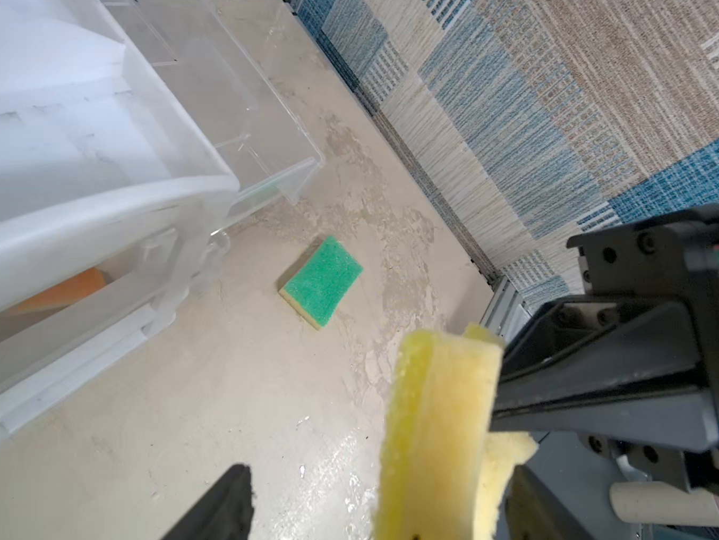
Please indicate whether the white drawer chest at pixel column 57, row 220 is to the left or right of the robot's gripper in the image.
Left.
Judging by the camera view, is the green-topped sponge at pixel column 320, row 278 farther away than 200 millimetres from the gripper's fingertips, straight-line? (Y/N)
Y.
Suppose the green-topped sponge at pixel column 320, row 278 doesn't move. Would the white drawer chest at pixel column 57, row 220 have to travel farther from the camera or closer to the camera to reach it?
Farther.
